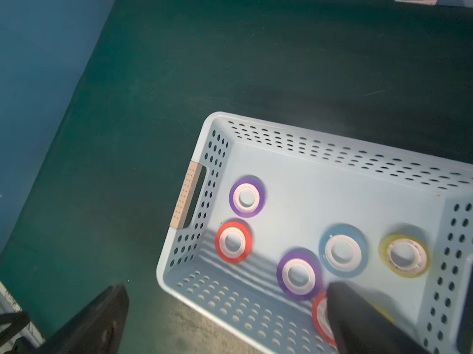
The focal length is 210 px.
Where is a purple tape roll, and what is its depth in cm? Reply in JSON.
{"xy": [299, 259], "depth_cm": 27.8}
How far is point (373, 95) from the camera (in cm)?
28.6
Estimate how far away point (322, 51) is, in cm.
31.9
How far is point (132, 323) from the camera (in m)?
0.345
